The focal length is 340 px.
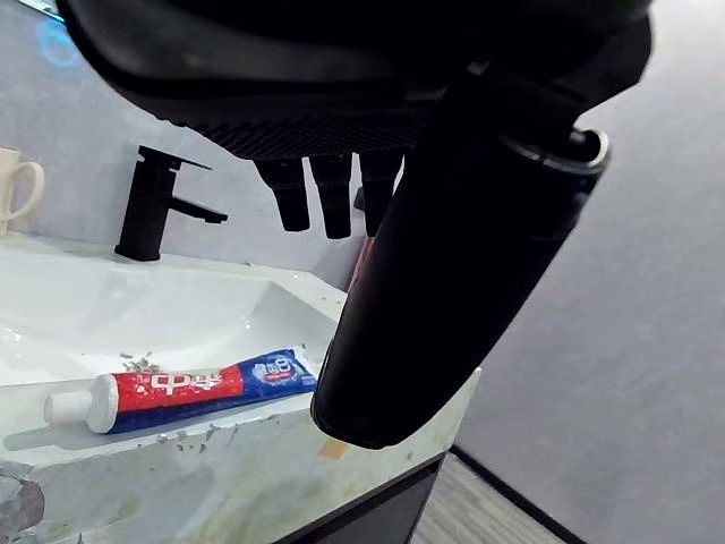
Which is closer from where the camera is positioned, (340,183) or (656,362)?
(340,183)

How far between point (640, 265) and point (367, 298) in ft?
5.432

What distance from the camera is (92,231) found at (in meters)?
0.529

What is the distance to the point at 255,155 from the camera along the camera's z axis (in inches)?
2.97

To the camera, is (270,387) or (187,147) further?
(187,147)

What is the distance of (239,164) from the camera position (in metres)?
0.645

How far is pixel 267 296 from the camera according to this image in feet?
2.159

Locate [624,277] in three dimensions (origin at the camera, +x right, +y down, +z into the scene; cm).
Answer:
(99.4, -3.5, 137.9)

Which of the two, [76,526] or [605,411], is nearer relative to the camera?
[76,526]

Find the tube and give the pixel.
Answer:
(180,391)

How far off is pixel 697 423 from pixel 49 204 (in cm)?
185.8

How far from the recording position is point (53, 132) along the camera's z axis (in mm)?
462

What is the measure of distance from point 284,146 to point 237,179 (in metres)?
0.658

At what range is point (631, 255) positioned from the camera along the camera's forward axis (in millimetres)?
1371

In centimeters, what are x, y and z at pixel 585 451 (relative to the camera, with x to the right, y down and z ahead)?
(86.0, 69.2, 142.2)

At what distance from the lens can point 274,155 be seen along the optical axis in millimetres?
76

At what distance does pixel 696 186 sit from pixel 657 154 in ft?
0.608

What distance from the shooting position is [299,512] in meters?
0.334
